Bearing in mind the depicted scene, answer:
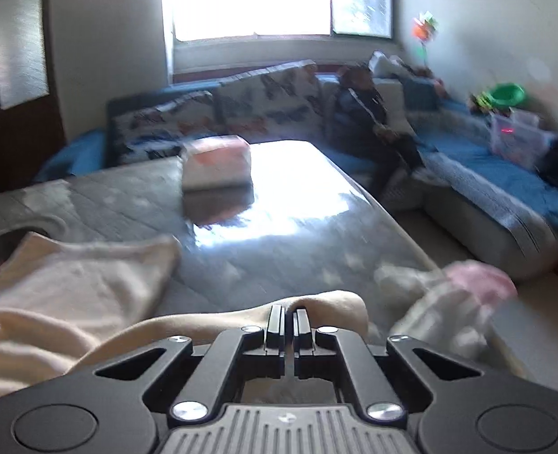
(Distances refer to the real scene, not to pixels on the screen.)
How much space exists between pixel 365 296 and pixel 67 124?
2285 millimetres

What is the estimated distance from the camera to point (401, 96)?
205.7 centimetres

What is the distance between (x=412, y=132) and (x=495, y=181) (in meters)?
0.77

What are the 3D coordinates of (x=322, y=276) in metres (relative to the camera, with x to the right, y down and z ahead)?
(0.043, 0.049, 0.329)

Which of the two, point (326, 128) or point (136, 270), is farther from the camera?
point (326, 128)

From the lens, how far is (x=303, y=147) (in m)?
0.71

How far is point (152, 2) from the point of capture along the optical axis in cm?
165.5

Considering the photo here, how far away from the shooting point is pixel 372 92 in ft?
6.11

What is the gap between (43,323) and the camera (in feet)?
0.80

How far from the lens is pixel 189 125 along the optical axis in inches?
71.58

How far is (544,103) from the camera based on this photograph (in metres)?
1.41

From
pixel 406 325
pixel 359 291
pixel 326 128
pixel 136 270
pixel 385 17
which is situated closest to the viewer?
pixel 406 325

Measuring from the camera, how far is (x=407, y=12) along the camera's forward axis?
245.5 centimetres

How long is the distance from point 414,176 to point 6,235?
169.0 cm

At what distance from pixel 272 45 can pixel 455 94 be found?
5.060ft

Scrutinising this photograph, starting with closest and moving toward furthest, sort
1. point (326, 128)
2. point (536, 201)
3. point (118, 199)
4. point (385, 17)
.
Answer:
point (118, 199)
point (536, 201)
point (326, 128)
point (385, 17)

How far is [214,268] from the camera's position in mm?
350

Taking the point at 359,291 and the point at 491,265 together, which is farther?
the point at 491,265

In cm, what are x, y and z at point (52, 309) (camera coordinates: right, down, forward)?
(-23.7, 8.5, 28.1)

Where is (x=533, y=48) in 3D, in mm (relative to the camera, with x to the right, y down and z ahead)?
(1546, -1112, 1354)

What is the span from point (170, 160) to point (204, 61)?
2.14 m

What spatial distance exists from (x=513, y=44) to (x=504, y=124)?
63.2 centimetres

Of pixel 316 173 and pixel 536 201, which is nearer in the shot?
pixel 316 173
